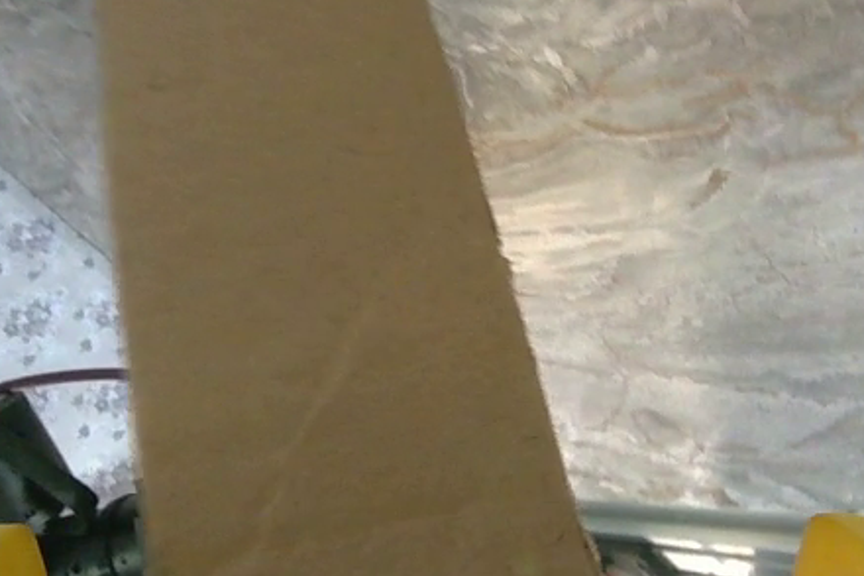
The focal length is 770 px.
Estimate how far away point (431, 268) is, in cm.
10.2
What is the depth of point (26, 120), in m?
0.625
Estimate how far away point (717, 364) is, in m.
0.340
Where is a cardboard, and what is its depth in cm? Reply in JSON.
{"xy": [368, 545], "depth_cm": 9.0}
